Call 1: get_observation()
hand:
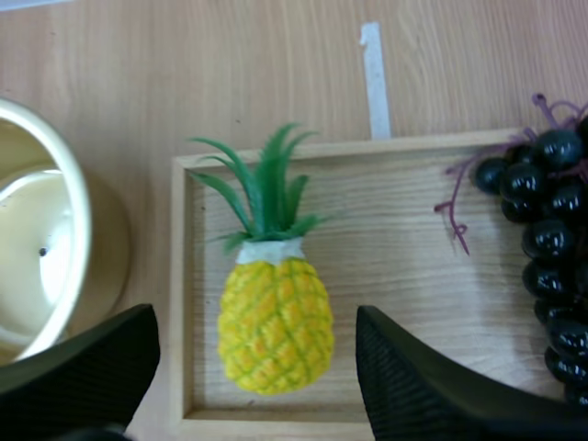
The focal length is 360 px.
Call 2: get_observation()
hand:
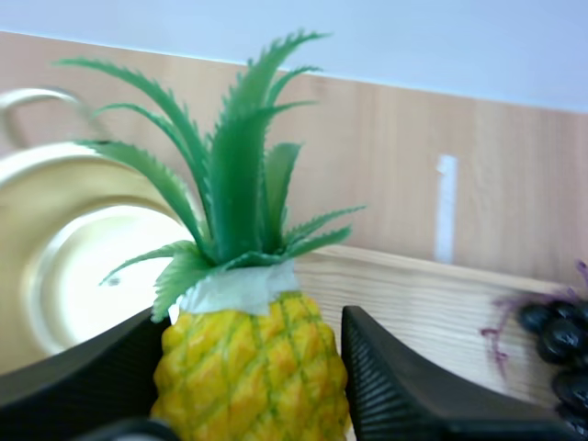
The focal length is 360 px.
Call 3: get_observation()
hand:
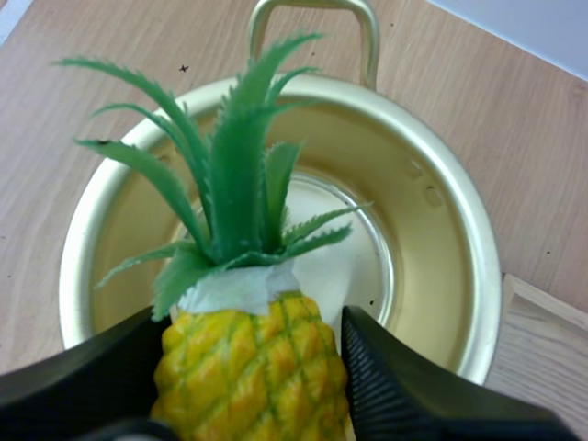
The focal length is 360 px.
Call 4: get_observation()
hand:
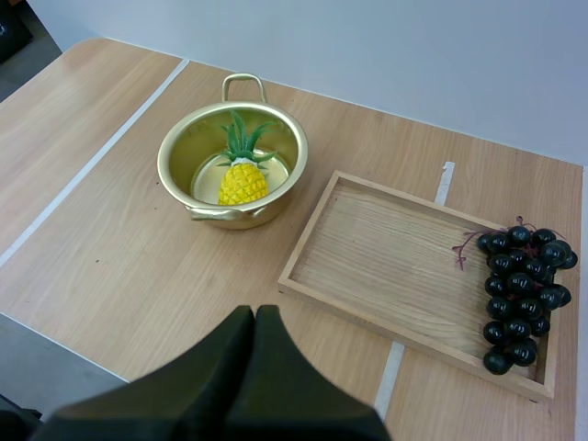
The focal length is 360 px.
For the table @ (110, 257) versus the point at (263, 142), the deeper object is the point at (263, 142).
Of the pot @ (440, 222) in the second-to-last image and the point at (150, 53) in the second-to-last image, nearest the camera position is the pot @ (440, 222) in the second-to-last image.
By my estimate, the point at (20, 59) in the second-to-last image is 8 inches from the camera.
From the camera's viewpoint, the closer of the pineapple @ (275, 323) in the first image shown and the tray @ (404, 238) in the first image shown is the pineapple.
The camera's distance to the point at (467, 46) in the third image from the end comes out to 11 inches.
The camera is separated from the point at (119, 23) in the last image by 24 inches.
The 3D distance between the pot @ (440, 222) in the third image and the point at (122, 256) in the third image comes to 5 inches.
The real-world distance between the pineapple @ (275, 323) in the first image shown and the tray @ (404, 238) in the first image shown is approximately 4 inches.
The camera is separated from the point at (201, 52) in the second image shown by 12 inches.
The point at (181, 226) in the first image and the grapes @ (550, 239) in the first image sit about 8 inches from each other.
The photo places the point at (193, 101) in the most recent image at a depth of 21 inches.
